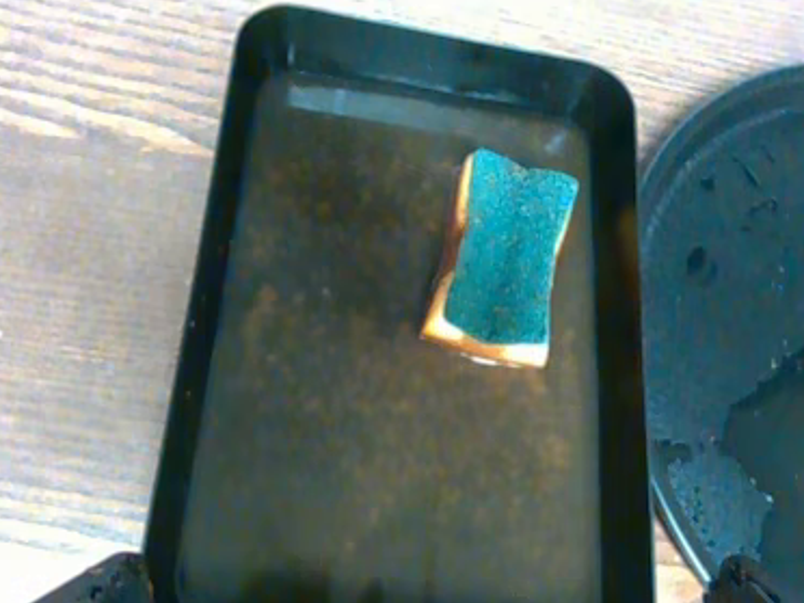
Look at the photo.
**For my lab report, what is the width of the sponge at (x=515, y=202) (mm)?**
Somewhere near 49 millimeters.

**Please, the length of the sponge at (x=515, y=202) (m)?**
About 0.09 meters, I think.

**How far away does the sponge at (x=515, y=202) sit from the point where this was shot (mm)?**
319 millimeters, roughly.

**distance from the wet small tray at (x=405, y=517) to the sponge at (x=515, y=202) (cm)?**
Straight line: 15 centimeters.

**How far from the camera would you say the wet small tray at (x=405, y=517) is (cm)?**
29 centimeters from the camera.

